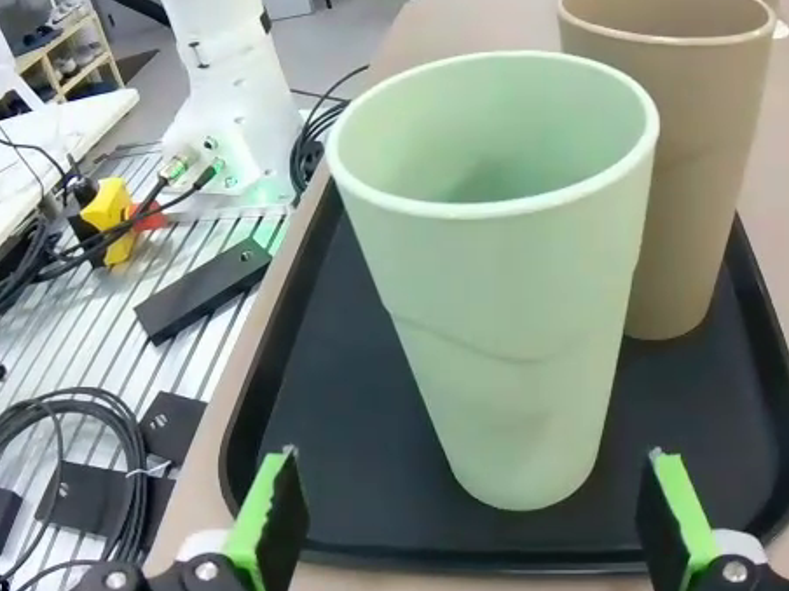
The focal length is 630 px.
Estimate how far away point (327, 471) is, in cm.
27.3
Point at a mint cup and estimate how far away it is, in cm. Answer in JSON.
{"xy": [493, 171], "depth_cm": 21.2}
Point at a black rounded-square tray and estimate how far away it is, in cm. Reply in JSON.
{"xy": [709, 396], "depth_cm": 26.8}
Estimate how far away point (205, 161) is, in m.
0.70
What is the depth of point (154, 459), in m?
0.47
